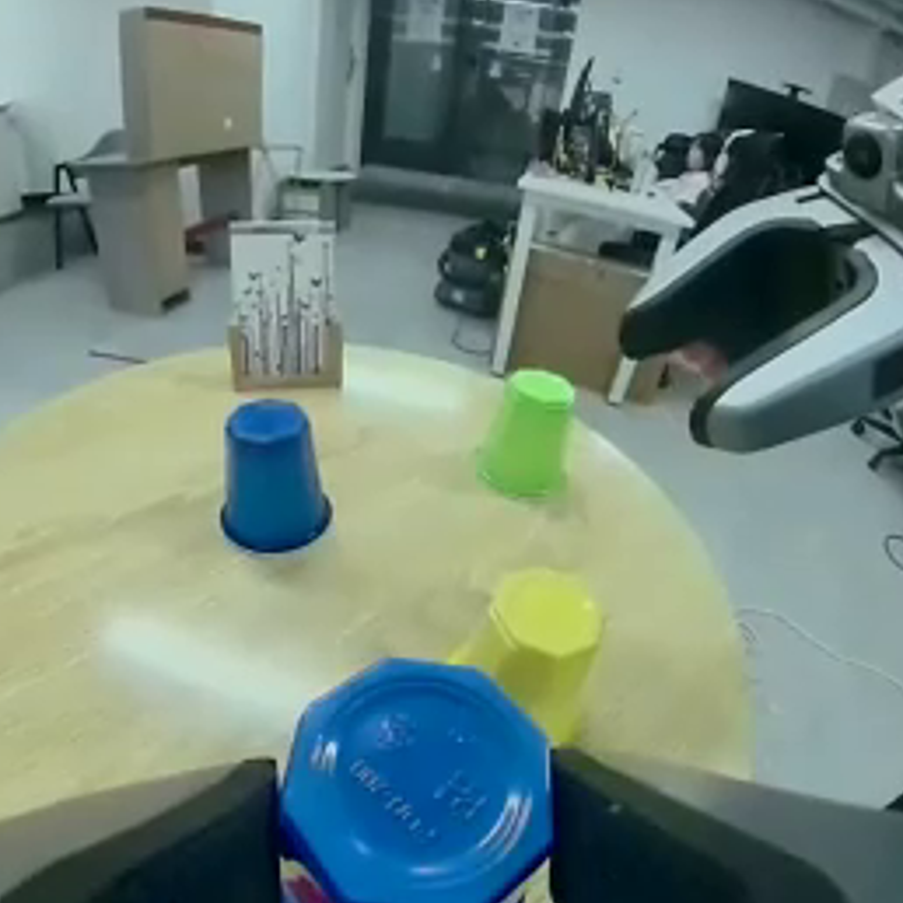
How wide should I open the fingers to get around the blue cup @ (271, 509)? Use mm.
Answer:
Maybe 54 millimeters.
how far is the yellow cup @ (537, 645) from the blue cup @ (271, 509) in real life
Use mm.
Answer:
179 millimeters
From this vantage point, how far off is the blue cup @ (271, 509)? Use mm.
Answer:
Approximately 310 millimeters.
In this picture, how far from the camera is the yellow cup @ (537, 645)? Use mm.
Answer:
It's roughly 201 millimeters from the lens.
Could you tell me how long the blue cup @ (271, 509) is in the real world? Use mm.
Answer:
It comes to about 92 millimeters.
